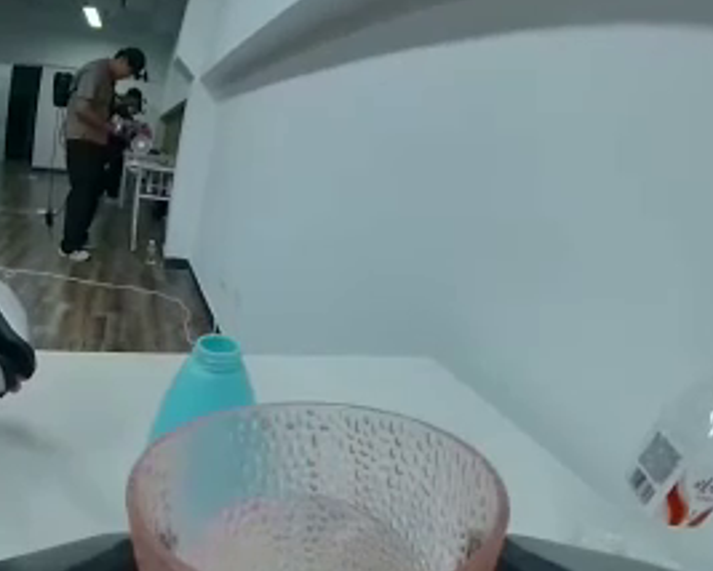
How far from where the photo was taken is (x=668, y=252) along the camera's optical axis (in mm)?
430

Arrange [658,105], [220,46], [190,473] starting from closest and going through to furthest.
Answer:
[190,473] < [658,105] < [220,46]

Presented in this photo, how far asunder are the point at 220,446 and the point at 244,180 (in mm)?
2042

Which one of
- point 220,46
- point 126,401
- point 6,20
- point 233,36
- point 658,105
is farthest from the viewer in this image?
point 6,20

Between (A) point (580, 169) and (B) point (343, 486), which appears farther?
(A) point (580, 169)

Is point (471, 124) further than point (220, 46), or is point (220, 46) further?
point (220, 46)

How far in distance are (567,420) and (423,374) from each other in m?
0.215

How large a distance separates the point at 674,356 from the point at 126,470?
57.7 cm

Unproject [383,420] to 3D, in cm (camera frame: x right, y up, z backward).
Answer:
(0.7, -3.4, -9.7)

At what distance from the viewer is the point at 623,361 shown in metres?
0.460

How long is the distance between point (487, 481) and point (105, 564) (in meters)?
0.081

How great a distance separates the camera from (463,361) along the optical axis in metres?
0.692

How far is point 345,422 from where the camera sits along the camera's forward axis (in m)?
0.098

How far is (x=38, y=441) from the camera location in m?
0.255

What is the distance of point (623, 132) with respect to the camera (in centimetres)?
49.1

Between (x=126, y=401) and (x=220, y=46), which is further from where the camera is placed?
(x=220, y=46)

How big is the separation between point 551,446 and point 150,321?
2138 mm

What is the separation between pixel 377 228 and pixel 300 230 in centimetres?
45.0

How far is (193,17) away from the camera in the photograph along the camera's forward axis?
2.578 meters

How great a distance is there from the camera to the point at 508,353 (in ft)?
2.018

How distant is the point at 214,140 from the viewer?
2773mm

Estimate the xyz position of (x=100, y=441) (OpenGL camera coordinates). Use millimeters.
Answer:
(-214, -126, -280)

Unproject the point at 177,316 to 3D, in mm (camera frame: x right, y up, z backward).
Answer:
(-1063, -167, -2249)
